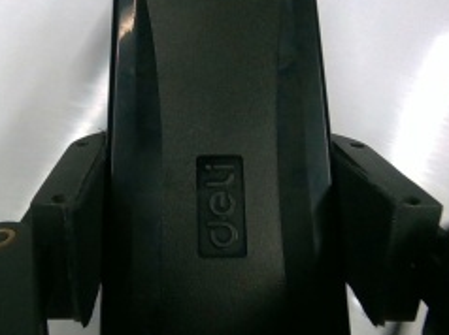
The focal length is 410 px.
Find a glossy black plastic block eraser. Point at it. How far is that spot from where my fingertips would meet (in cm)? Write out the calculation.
Where the fingertips would meet: pixel (214, 164), depth ≈ 11.4 cm
Glossy black plastic block eraser: pixel (225, 287), depth ≈ 7.2 cm
Forward = object depth - fingertip depth = 7.2 - 11.4 = -4.2 cm
Right of the fingertips ≈ -0.2 cm
Down from the fingertips ≈ 1.9 cm
Straight-line distance = √(forward² + right² + down²) = √((-4.2)² + (-0.2)² + 1.9²) = 4.6 cm
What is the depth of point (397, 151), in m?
0.116
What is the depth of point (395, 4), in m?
0.128
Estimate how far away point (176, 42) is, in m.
0.086
